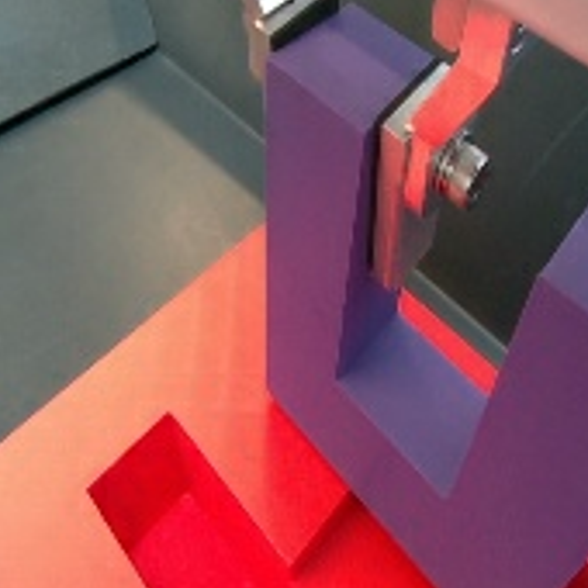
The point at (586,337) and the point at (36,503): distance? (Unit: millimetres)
Around 166 mm
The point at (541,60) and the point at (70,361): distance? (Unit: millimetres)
Around 248 mm
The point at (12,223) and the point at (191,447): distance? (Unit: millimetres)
Around 197 mm
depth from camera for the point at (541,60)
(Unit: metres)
Around 0.24 m
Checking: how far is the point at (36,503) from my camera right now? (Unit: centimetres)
Around 18 cm
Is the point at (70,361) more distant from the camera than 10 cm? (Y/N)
Y
